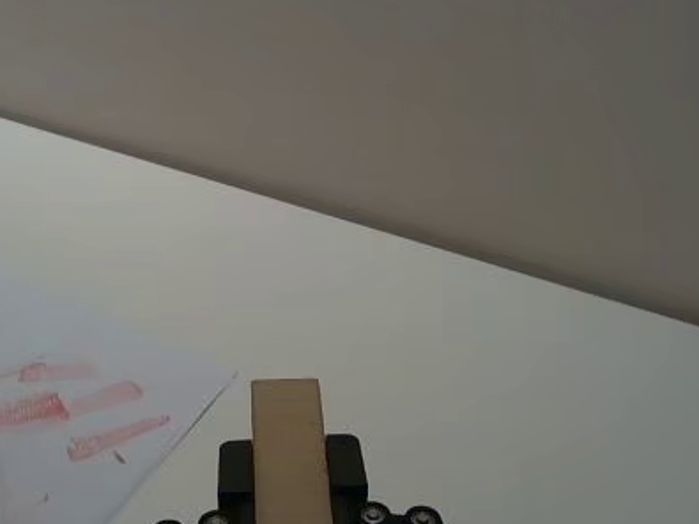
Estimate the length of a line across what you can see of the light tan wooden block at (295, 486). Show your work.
Physical size ≈ 1.7 cm
Endpoints: (254, 488), (330, 486)
Size in the image = √((330 - 254)² + (488 - 486)²) = 76 px
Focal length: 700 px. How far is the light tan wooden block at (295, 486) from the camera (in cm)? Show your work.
Distance = focal length · physical size / size in the image = 700 · 1.7 / 76 = 15.7 cm
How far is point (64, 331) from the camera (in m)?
0.335
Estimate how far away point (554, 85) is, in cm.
35.9
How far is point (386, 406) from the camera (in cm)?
31.3
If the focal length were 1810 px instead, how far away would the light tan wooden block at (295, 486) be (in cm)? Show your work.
Distance = focal length · physical size / size in the image = 1810 · 1.7 / 76 = 40.5 cm
